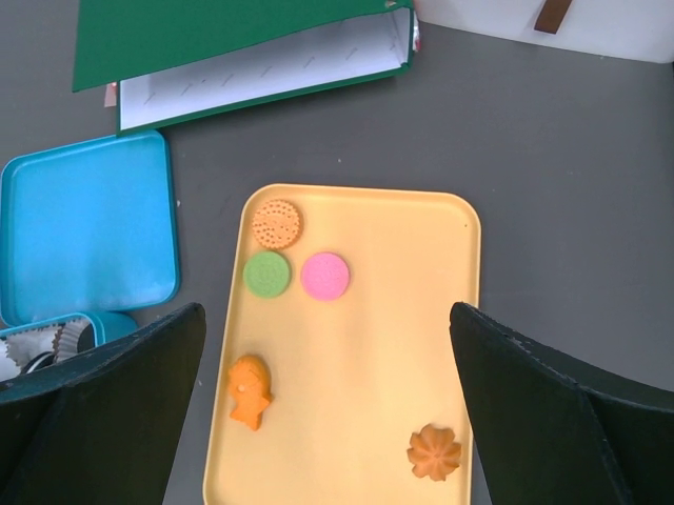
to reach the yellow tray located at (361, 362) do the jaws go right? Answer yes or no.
yes
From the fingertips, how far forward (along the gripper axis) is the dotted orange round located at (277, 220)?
7.7 inches
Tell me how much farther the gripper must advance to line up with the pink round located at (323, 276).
5.9 inches
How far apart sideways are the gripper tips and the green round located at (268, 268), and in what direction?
left 2.4 inches
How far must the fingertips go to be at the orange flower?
9.8 inches
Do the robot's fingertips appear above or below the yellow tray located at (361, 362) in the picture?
above
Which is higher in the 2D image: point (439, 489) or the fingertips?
the fingertips
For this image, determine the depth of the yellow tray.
14.4 inches
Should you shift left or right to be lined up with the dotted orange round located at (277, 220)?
left
